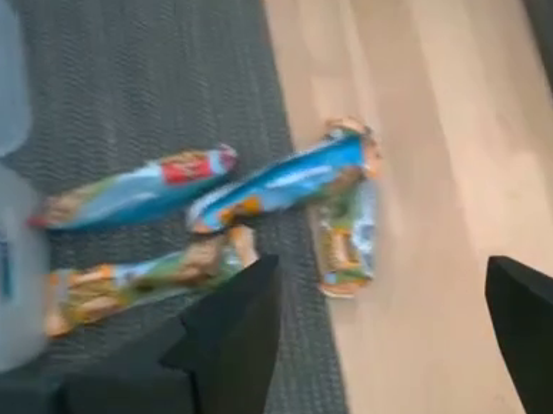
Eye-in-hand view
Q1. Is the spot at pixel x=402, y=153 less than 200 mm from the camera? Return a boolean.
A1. false

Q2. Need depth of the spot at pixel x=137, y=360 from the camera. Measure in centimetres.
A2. 6.4 cm

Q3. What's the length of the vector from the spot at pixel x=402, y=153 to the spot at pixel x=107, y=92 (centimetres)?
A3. 21.4 cm

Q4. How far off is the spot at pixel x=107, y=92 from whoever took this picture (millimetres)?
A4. 343 mm

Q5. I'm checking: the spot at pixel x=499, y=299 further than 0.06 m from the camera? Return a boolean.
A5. true

